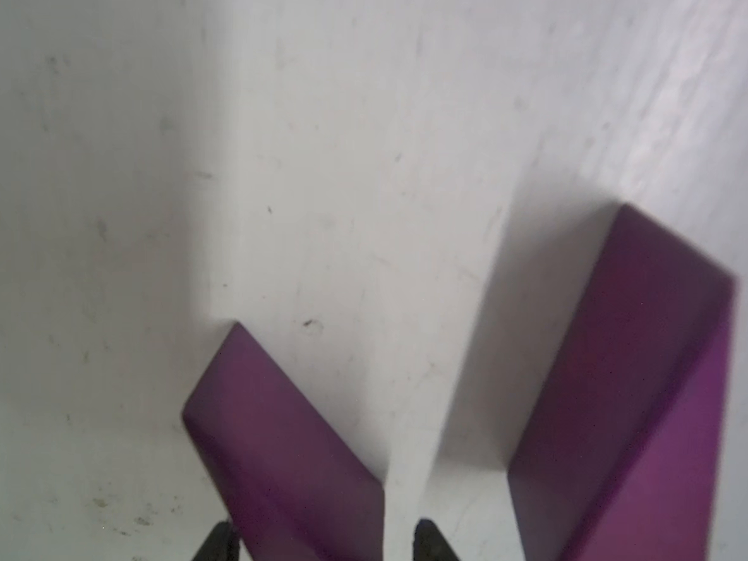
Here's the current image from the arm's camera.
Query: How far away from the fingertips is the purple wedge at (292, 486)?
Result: around 21 millimetres
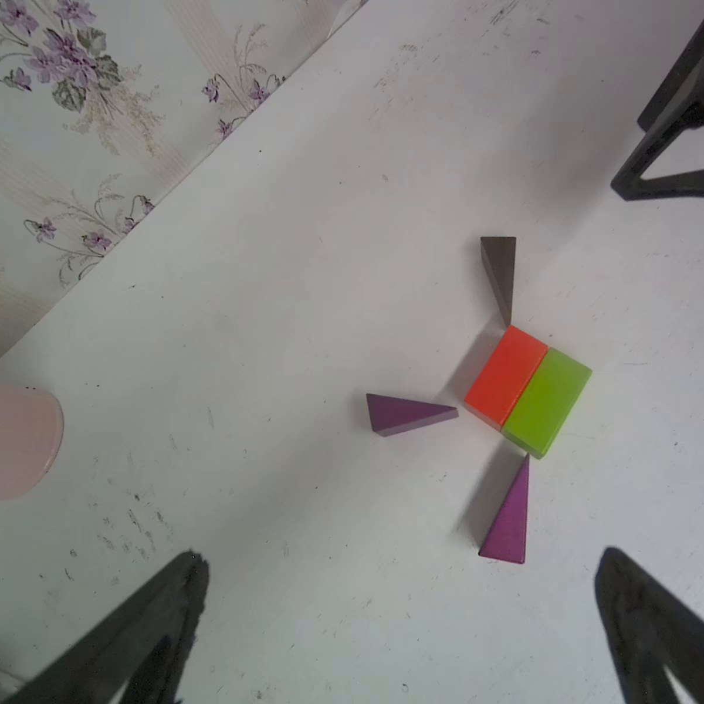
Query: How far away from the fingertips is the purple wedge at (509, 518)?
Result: around 159 millimetres
